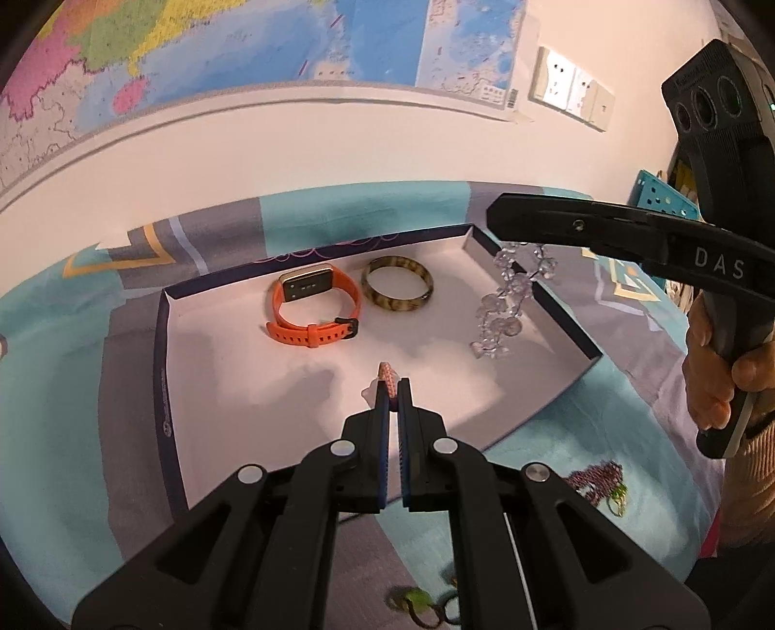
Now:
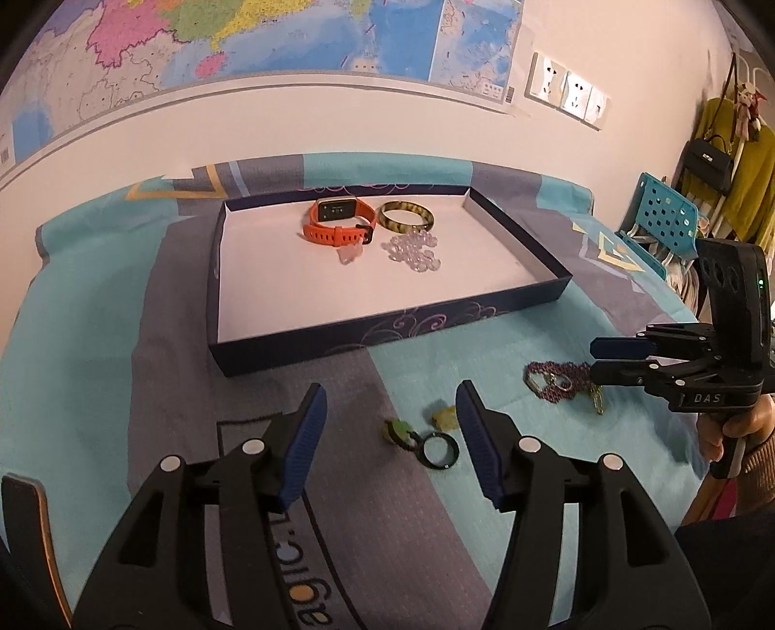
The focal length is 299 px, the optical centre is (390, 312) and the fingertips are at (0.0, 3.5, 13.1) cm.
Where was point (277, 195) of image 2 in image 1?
[229, 271]
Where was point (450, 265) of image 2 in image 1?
[461, 356]
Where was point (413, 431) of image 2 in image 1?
[433, 602]
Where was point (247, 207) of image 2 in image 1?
[194, 291]
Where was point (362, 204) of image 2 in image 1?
[339, 275]
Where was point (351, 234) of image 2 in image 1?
[331, 333]
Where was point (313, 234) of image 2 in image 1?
[281, 336]
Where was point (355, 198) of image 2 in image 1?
[330, 266]
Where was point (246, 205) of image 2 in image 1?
[192, 289]
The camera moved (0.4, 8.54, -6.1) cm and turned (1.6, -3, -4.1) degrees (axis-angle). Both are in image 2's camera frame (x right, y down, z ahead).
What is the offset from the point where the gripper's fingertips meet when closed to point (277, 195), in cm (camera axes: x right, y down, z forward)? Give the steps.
Same point in image 1: (229, 271)
Lens distortion: too large to triangulate
Depth by eye ~ 27.1 cm
Right of the camera ~ -11.5 cm
Down from the camera ~ -11.9 cm
From the fingertips = (right, down, depth) - fingertips = (-11.5, -11.9, 27.1) - (0.0, 3.5, 13.1) = (-11.5, -15.4, 14.0) cm
Would closing now pinch that exact spot? no
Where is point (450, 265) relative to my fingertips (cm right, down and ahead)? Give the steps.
Same point in image 1: (461, 356)
Lens distortion: small
Corrected for the turn = (461, 356) rotated by (-1.6, 3, 4.1) degrees = (474, 371)
Shift in y = 371 - 265 = 106 px
Pixels from centre = 371 - 312 = 59 px
Depth = (focal length * move down - pixels from centre * move ahead) / shift = (299 * 8.54 - 59 * (-6.1)) / 106 = (2553.46 - (-359.9)) / 106 = 2913.36 / 106 = 27.5 cm
Right of the camera ~ 5.7 cm
Down from the camera ~ -4.4 cm
From the fingertips = (right, down, depth) - fingertips = (5.7, -4.4, 27.5) - (0.0, 3.5, 13.1) = (5.7, -7.9, 14.4) cm
Would closing now pinch that exact spot? no
